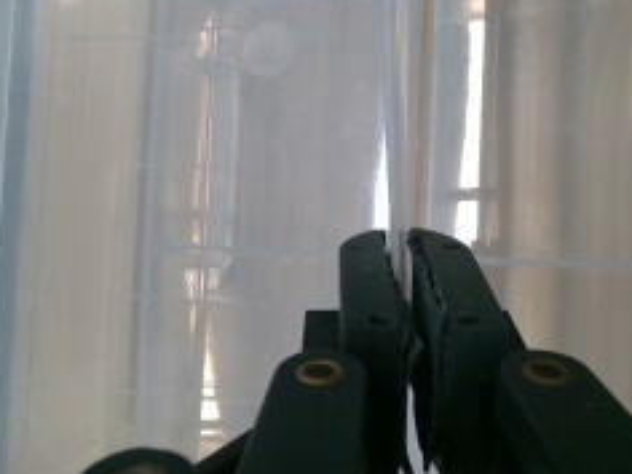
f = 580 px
| range to the point at (427, 127) | 0.282 m. |
| range to the point at (349, 448) | 0.061 m. |
| range to the point at (483, 341) | 0.078 m. |
| range to the point at (488, 153) | 0.275 m. |
| range to the point at (585, 421) | 0.063 m. |
| range to the point at (550, 70) | 0.268 m. |
